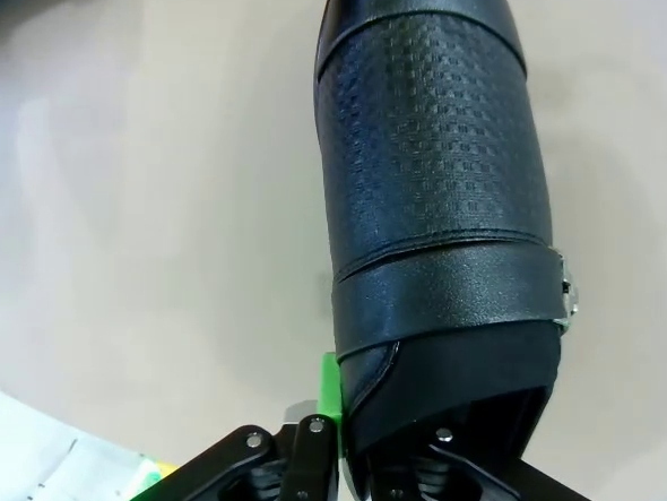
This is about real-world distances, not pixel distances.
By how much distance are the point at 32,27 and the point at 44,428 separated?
56.8 cm

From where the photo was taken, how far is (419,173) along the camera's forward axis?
9.2 cm

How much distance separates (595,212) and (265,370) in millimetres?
214

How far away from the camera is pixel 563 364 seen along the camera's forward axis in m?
0.205

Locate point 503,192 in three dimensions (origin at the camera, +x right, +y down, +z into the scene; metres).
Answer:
(0.040, -0.014, 0.090)

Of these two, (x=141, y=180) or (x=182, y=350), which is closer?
(x=141, y=180)

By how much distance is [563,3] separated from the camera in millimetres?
149

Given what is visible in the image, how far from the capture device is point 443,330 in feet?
0.279

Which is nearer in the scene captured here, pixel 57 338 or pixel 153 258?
pixel 153 258

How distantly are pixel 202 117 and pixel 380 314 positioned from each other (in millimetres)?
168

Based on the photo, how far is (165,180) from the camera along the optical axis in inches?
8.93

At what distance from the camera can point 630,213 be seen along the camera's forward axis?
0.171 metres

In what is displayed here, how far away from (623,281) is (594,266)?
0.022m

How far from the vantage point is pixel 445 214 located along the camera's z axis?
8.9 centimetres

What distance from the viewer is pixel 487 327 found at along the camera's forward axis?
3.29 inches

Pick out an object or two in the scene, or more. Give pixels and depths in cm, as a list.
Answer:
- black shoe [434, 198]: 9.0 cm

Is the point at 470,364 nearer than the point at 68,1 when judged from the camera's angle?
Yes

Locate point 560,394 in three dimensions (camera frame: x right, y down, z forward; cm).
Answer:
(13.7, 8.6, 21.1)
